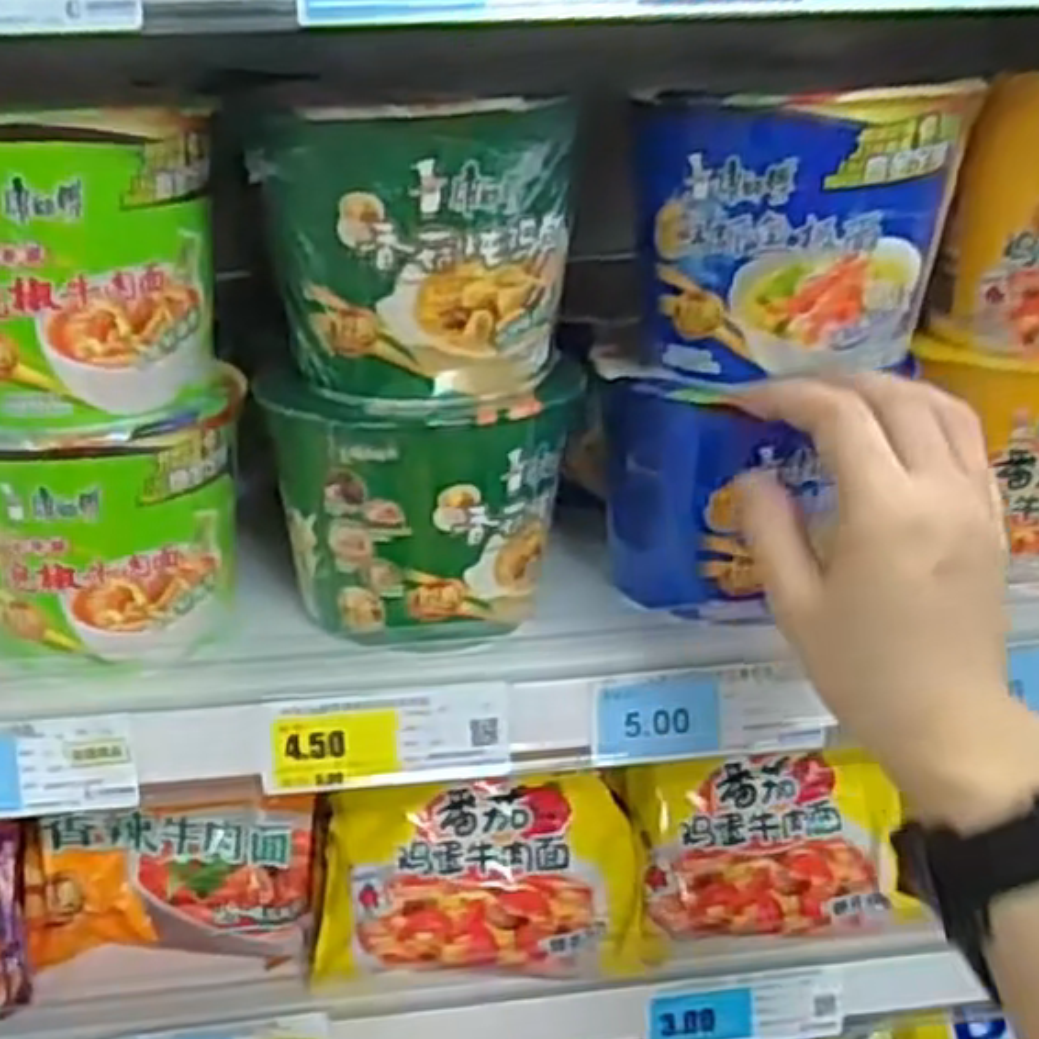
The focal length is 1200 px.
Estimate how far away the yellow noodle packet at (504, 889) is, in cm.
58.0
